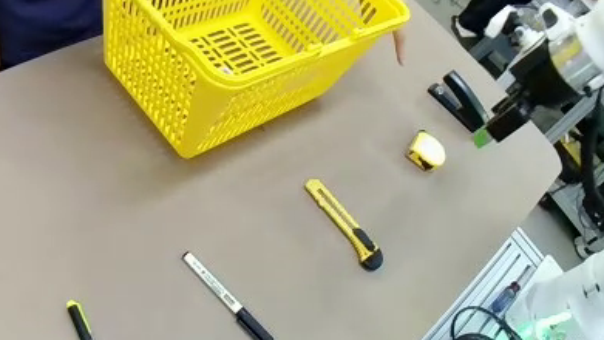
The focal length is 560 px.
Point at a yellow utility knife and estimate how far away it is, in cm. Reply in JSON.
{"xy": [369, 254], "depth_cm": 71.3}
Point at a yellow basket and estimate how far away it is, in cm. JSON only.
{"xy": [238, 14], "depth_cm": 83.8}
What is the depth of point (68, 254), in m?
0.57
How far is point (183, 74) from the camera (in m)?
0.56
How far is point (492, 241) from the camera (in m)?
0.84
